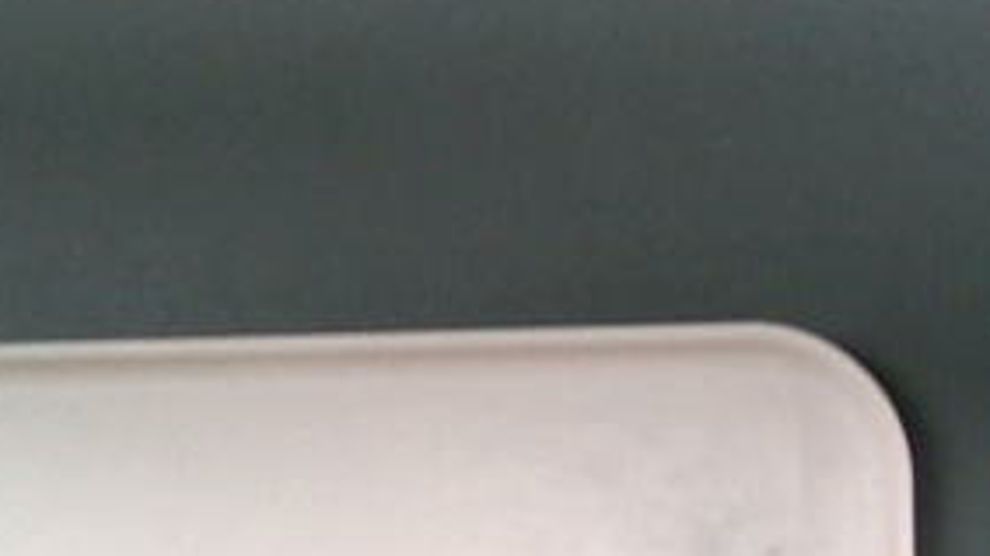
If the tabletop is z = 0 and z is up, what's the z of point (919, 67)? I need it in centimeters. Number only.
0.0

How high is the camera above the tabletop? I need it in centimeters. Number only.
31.1

